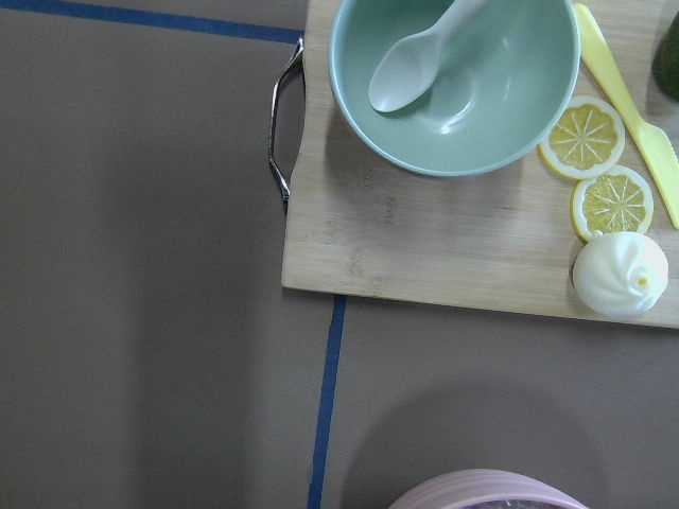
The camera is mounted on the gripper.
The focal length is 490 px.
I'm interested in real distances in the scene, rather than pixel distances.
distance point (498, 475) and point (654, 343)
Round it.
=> 16 centimetres
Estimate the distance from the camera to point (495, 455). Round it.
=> 36 centimetres
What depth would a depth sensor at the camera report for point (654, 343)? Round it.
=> 36 centimetres
